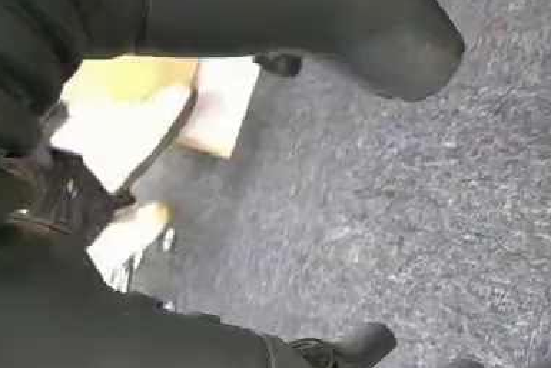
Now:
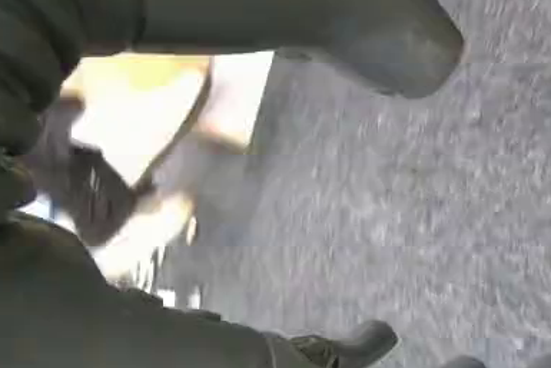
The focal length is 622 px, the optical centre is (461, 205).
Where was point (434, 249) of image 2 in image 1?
[405, 275]
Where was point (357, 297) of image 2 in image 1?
[328, 317]
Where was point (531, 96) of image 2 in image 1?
[506, 130]
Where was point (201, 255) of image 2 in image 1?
[176, 267]
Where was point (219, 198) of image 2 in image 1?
[197, 210]
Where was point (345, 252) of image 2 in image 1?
[319, 272]
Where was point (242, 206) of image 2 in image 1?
[220, 220]
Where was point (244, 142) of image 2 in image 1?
[225, 155]
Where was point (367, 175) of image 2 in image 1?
[343, 196]
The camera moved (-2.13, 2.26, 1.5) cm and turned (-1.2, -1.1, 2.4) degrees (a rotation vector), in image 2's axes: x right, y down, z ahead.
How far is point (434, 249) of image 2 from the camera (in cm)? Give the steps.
Same point in image 1: (405, 275)
Lens distortion: small
Corrected for the turn = (405, 275) rotated by (1.2, 1.1, -2.4) degrees = (420, 264)
Disparity in y = 264 - 249 = 15 px
Pixels from centre = 264 - 205 = 59 px
Depth = (focal length × move down - pixels from centre × move ahead) / disparity = (622 × 2.26 - 59 × 1.5) / 15 = (1405.72 - 88.5) / 15 = 1317.22 / 15 = 87.8 cm
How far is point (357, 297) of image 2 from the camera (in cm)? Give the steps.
Same point in image 1: (328, 317)
Lens distortion: small
Corrected for the turn = (328, 317) rotated by (1.2, 1.1, -2.4) degrees = (345, 308)
Disparity in x = 345 - 357 = -12 px
Pixels from centre = 345 - 461 = -116 px
Depth = (focal length × move right - pixels from centre × move ahead) / disparity = (622 × (-2.13) - (-116) × 1.5) / (-12) = (-1324.86 - (-174)) / (-12) = -1150.86 / (-12) = 95.9 cm
